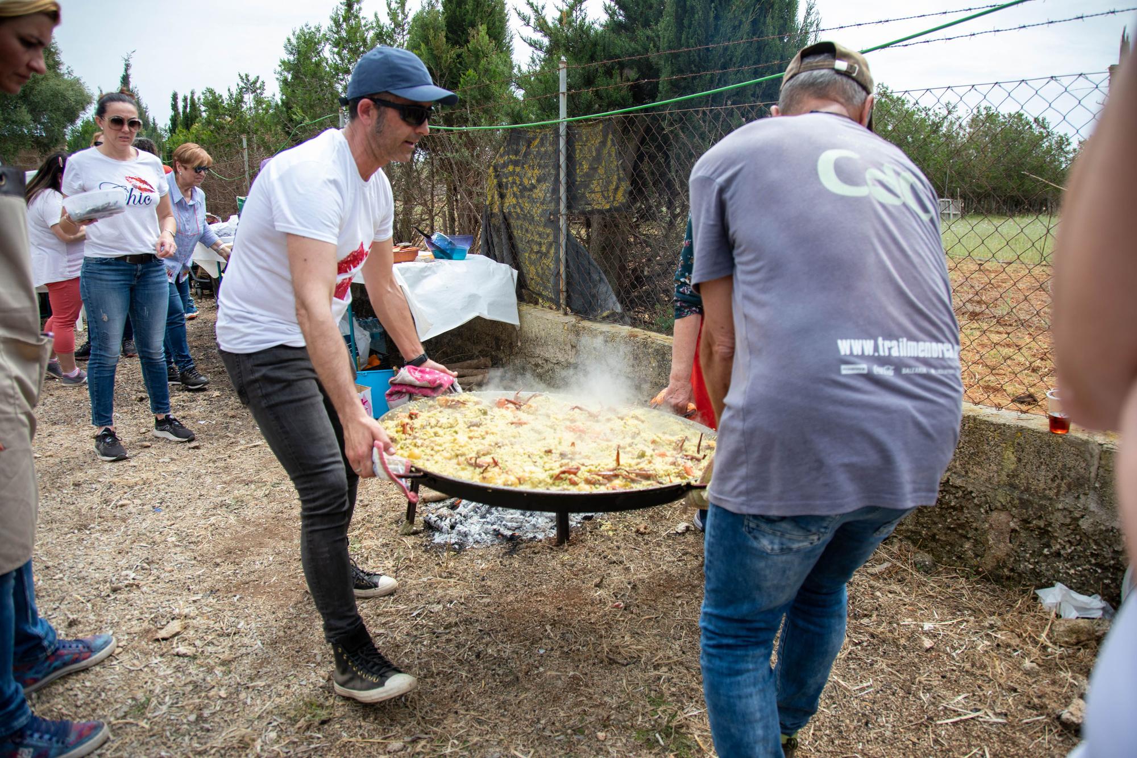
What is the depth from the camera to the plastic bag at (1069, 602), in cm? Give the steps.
Edges: (1035, 590), (1112, 615)
Real span parallel to the image plane ≈ 36.9 cm
Span in the image = √((1112 - 1035)² + (615 - 590)²) = 81 px
Focal length ≈ 700 px
Depth = focal length × real span / span in the image = 700 × 36.9 / 81 = 318.9 cm
